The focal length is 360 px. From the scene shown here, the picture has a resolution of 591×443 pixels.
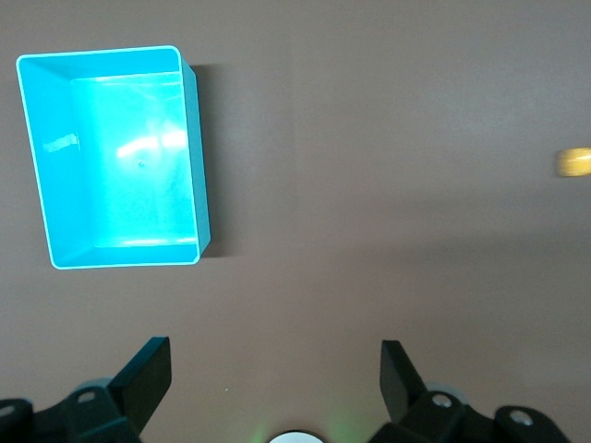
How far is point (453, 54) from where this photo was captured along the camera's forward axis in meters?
0.590

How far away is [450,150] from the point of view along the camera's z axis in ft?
2.025

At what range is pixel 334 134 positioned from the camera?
618mm

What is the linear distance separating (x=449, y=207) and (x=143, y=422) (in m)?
0.611

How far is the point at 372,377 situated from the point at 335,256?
257mm

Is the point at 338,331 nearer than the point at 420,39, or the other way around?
the point at 420,39

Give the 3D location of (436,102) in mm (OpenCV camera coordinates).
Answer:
(234, -208, 604)

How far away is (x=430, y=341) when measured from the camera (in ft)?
2.228

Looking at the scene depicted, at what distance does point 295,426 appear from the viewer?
719 mm

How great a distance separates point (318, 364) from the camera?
69.3 centimetres

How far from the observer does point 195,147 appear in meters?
0.587

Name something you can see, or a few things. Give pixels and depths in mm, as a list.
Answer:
- table (275, 378): 702 mm

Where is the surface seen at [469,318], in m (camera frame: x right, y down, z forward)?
(0.322, 0.176, 0.669)

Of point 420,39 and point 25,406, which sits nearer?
point 25,406

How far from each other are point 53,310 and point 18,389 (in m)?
0.192

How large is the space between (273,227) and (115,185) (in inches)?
11.66

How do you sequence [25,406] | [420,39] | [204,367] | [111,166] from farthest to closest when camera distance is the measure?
[204,367]
[111,166]
[420,39]
[25,406]

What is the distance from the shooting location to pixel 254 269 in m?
0.664
